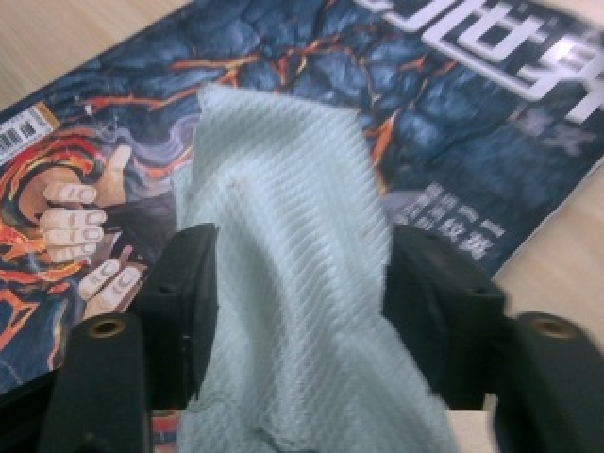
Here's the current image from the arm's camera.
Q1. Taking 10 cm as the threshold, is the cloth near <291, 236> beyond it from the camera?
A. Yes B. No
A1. A

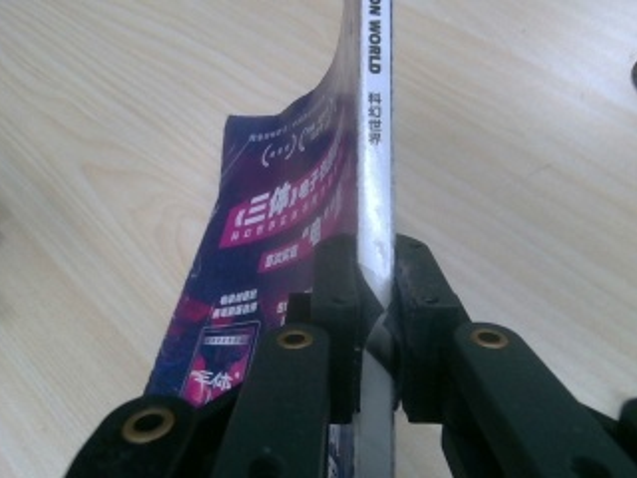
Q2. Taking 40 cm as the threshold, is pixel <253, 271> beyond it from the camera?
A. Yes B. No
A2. B

